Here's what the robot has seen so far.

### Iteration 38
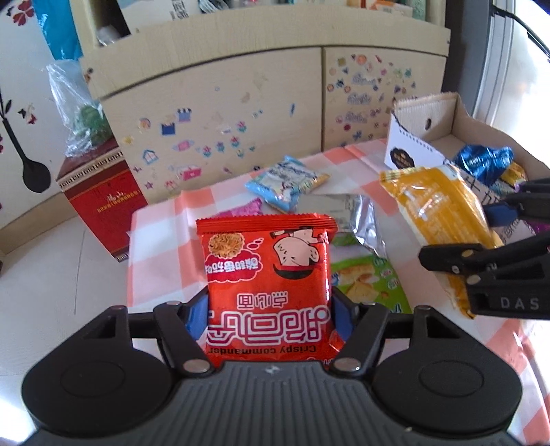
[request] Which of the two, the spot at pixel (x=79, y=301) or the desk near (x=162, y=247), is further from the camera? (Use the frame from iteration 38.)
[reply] The spot at pixel (x=79, y=301).

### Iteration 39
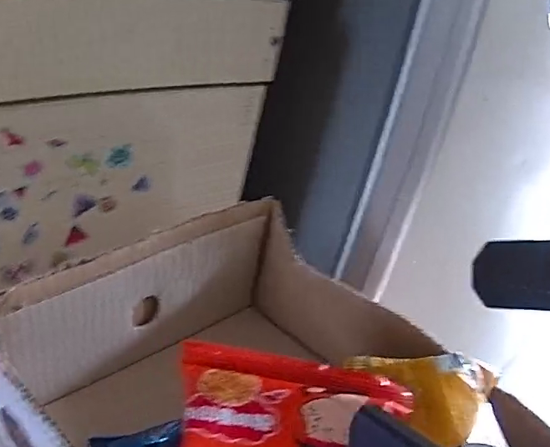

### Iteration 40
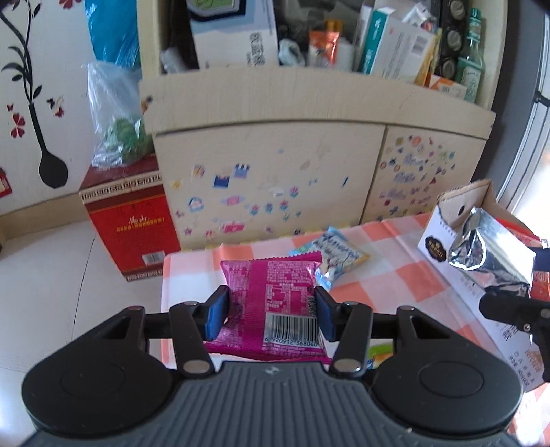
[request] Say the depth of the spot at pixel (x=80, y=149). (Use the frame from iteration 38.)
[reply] 407 mm.
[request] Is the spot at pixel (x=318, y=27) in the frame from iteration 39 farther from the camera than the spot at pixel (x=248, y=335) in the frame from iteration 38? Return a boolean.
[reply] True
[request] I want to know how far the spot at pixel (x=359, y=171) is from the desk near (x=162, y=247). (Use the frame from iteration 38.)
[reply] 254 mm.
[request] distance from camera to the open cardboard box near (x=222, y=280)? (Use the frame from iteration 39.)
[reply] 371 mm.
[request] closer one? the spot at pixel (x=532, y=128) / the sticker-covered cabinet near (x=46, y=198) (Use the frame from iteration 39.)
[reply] The sticker-covered cabinet near (x=46, y=198).
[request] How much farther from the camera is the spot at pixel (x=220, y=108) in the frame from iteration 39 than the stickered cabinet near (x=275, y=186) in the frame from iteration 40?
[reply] 89 mm.
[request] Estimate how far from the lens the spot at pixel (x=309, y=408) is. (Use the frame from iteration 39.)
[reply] 219 mm.
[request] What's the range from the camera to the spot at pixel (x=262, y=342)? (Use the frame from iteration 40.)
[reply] 115 mm.
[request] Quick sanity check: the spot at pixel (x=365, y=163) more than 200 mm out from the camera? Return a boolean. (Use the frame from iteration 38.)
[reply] True
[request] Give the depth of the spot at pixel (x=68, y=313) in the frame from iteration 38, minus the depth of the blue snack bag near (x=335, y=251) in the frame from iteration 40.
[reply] 201 mm.
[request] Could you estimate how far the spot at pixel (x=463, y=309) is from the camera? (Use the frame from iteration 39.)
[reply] 565 mm.
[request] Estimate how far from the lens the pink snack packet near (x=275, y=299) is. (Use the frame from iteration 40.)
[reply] 130 mm.
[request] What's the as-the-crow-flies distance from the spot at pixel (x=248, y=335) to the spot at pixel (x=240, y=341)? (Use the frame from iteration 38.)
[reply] 5 mm.
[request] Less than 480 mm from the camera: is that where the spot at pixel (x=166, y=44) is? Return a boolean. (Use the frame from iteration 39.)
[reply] True
